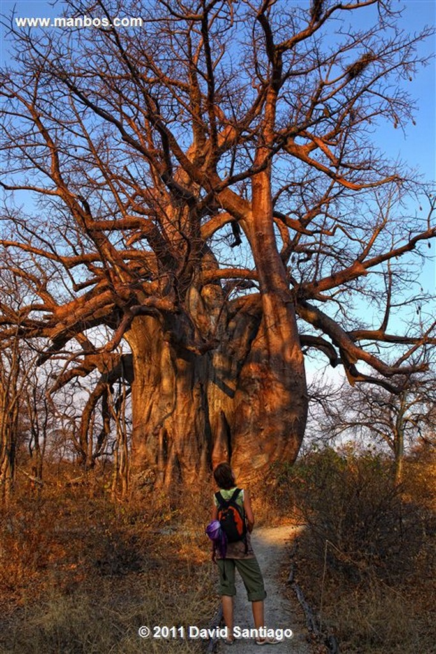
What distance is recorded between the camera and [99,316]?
11008mm

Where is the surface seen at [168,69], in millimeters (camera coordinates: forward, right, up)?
(9539, -710, 3665)

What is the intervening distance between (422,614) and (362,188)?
7.35 meters

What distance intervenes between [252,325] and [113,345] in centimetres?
399

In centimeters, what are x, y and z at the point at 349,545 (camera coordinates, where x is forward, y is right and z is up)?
(608, 120, -199)

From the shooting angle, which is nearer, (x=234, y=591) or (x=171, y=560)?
(x=234, y=591)

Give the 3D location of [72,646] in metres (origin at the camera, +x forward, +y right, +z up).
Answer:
(4.74, -1.03, -2.26)

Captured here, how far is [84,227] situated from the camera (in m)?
9.01

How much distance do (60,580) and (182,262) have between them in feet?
14.0

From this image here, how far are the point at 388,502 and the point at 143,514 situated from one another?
304 cm

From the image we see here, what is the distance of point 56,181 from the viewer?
9305 mm

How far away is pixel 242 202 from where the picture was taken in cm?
1205

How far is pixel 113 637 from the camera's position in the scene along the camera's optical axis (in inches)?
191

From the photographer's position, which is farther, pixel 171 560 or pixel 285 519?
pixel 285 519

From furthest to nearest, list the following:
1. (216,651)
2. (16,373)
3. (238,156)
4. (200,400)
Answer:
(200,400)
(238,156)
(16,373)
(216,651)

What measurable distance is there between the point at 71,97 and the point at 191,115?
6.33ft

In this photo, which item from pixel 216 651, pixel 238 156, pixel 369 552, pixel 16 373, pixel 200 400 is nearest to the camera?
pixel 216 651

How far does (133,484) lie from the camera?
9.45 m

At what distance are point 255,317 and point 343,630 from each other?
25.3 ft

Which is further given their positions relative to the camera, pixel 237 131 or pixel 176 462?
pixel 176 462

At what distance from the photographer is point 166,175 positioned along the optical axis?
9.01 metres

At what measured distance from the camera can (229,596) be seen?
484 centimetres

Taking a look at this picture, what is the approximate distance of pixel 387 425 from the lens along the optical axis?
20578 mm
